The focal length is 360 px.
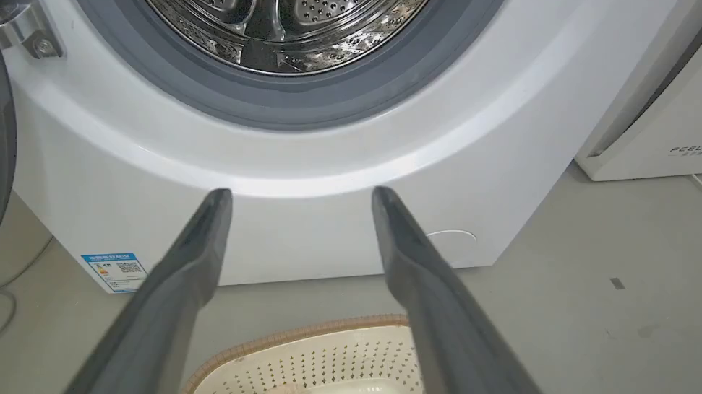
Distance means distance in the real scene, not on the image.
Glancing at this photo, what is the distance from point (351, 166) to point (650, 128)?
591 millimetres

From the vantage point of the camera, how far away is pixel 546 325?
577mm

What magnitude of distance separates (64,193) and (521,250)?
2.256 feet

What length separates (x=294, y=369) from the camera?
0.415 meters

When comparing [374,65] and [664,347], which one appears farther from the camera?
[664,347]

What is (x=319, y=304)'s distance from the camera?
55.8cm

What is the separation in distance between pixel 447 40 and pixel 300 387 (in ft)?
1.382

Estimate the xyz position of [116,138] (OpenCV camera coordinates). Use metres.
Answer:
(-0.223, -0.055, 0.310)

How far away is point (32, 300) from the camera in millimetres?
514

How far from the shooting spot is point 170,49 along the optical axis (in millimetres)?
301

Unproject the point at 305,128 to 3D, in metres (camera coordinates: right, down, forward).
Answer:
(-0.046, -0.069, 0.349)

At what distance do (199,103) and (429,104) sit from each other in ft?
0.720

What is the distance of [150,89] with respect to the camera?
0.288 m

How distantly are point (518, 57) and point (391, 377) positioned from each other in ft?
1.326

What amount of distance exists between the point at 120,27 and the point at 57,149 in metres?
0.137

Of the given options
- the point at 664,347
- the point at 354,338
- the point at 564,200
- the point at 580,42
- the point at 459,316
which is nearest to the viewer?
the point at 459,316

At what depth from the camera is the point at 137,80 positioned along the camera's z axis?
0.280m

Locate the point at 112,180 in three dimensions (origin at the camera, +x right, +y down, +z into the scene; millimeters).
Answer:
(-242, -16, 332)

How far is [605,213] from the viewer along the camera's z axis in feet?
2.430

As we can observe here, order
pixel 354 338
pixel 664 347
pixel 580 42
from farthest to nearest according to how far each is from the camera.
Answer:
pixel 664 347 → pixel 354 338 → pixel 580 42

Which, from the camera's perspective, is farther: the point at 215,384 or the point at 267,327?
the point at 267,327

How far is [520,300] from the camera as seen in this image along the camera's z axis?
1.971 ft
